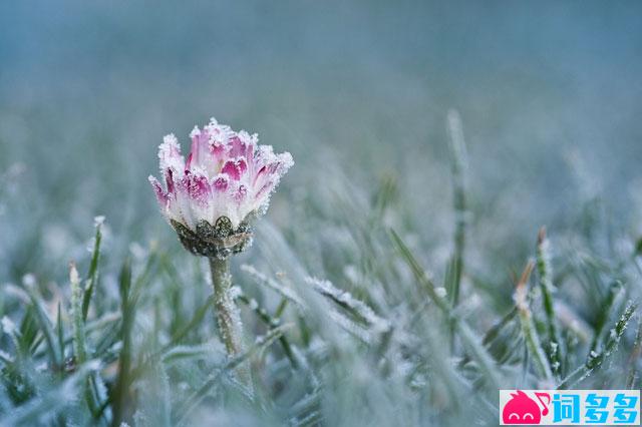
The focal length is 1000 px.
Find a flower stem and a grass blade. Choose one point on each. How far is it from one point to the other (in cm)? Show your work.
Flower stem: at (229, 316), depth ≈ 14.1 cm
Grass blade: at (451, 317), depth ≈ 13.1 cm
Gap in the image plane ≈ 3.0 cm
Depth gap = 14.1 - 13.1 = 1.0 cm
Total distance = √(gap in the image plane² + depth gap²) = √(3.0² + 1.0²) = 3.2 cm
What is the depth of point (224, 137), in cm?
14.0
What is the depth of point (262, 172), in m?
0.137
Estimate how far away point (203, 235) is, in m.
0.134
